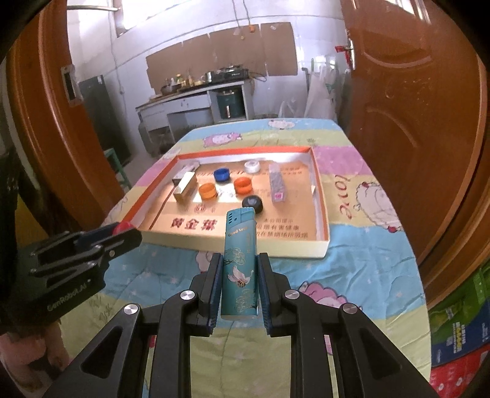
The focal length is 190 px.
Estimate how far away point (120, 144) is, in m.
2.32
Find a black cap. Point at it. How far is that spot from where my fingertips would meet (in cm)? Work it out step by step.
Where the fingertips would meet: at (243, 261), depth ~ 12.9 cm
Black cap: at (252, 200), depth ~ 27.0 cm
Forward = object depth - fingertip depth = 27.0 - 12.9 = 14.1 cm
Right of the fingertips ~ 1.5 cm
Down from the fingertips ~ -4.9 cm
Straight-line distance = sqrt(forward**2 + right**2 + down**2) = sqrt(14.1**2 + 1.5**2 + (-4.9)**2) = 15.0 cm
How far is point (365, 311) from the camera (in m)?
0.14
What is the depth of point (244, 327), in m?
0.16
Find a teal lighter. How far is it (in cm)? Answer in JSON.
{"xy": [239, 296], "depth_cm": 10.3}
